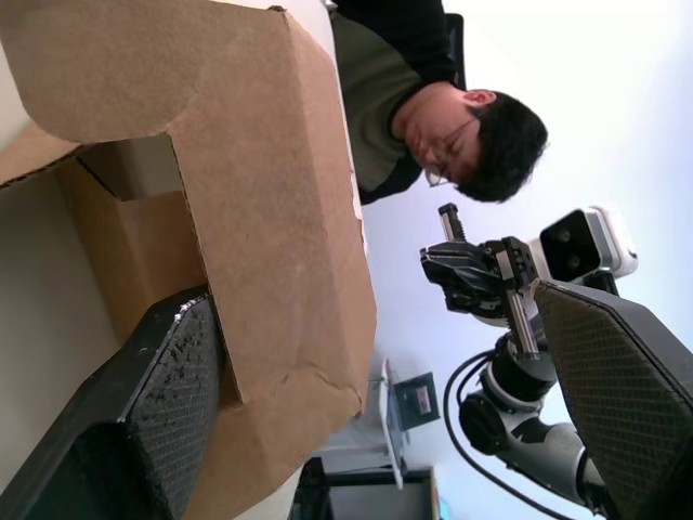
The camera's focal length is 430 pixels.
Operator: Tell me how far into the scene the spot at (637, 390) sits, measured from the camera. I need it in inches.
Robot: 2.5
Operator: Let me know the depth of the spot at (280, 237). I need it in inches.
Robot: 3.4
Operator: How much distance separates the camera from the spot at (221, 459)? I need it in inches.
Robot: 3.4
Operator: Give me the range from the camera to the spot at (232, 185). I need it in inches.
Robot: 3.1
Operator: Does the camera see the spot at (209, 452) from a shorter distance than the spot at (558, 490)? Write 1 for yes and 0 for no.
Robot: 1
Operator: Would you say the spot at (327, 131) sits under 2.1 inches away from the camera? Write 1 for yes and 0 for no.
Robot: 0
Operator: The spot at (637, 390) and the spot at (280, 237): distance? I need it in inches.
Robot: 2.6
